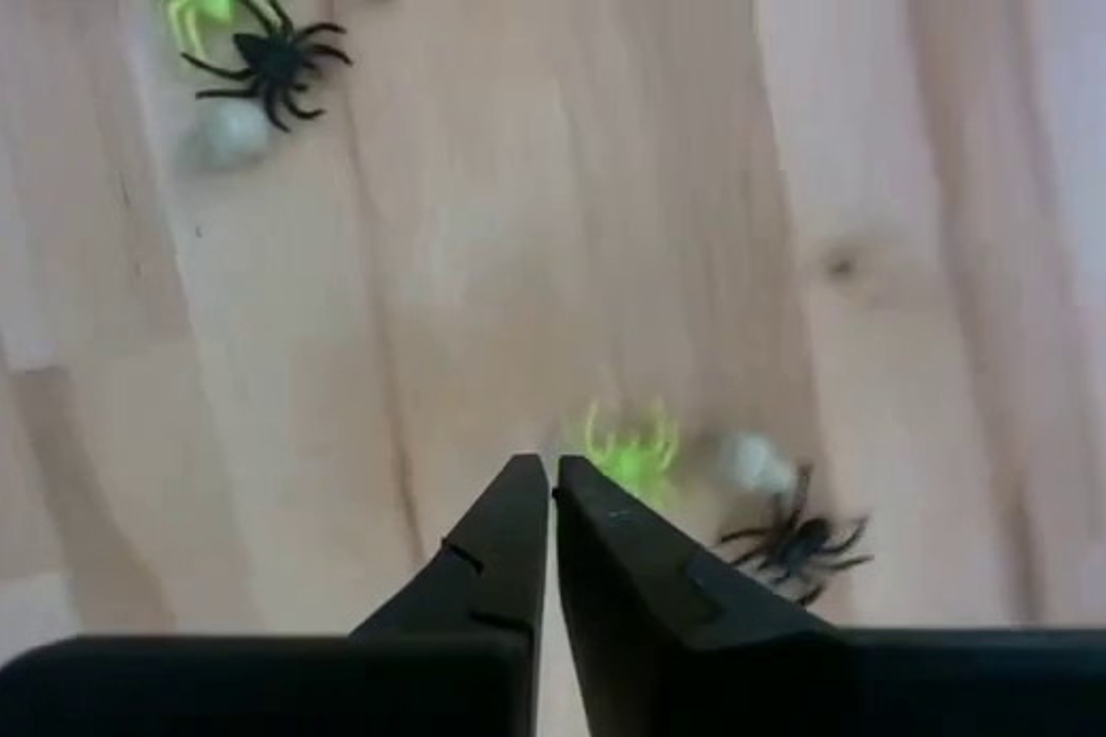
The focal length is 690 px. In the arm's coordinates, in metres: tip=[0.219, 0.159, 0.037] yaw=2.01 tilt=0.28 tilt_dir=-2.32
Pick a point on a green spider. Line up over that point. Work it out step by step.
Green spider: at (635, 464)
Spot straight below the gripper: (565, 443)
Gap right in the image ≈ 0.015 m
Gap up in the image ≈ -0.005 m
Image right, in the arm's axes = (cos(yaw), sin(yaw)) = (cos(2.01), sin(2.01)) = (-0.425, 0.905)
Image up, in the arm's axes = (-sin(yaw), cos(yaw)) = (-0.905, -0.425)
Move = gap right × image right + gap up × image up = 0.015 × (-0.425, 0.905) + (-0.005) × (-0.905, -0.425) = (-0.002, 0.016) m
Target = tip + move = (0.219, 0.159) + (-0.002, 0.016) = (0.217, 0.175) m
Length of the move = √((-0.002)² + 0.016²) = 0.016 m
Lined up before the move (within 0.02 m)? 0.016 < 0.02, so yes
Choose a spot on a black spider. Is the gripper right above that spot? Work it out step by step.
Black spider: at (281, 54)
Spot straight below the gripper: (565, 443)
Gap right in the image ≈ -0.060 m
Gap up in the image ≈ 0.084 m
Image right, in the arm's axes = (cos(yaw), sin(yaw)) = (cos(2.01), sin(2.01)) = (-0.425, 0.905)
Image up, in the arm's axes = (-sin(yaw), cos(yaw)) = (-0.905, -0.425)
Move = gap right × image right + gap up × image up = -0.060 × (-0.425, 0.905) + 0.084 × (-0.905, -0.425) = (-0.051, -0.090) m
Target = tip + move = (0.219, 0.159) + (-0.051, -0.090) = (0.168, 0.069) m
Length of the move = √((-0.051)² + (-0.090)²) = 0.103 m
Lined up (within 0.02 m)? 0.103 ≥ 0.02, so no
